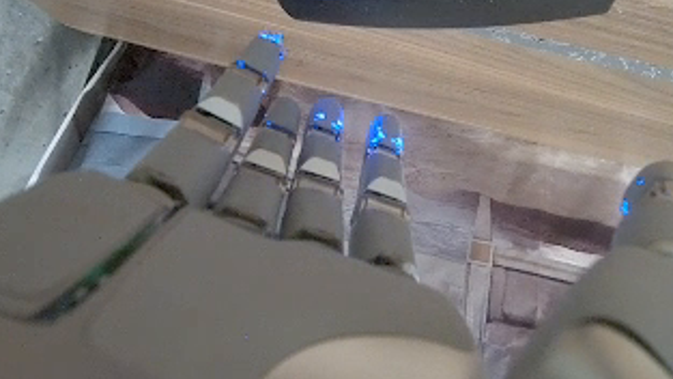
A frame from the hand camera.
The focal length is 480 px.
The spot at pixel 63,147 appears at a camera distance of 52.1 cm.
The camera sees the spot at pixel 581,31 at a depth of 28.0 cm.
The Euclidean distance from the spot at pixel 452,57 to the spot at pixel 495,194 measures 21.6 cm.
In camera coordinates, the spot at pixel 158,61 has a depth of 55.9 cm.
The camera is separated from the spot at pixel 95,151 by 52.4 cm.
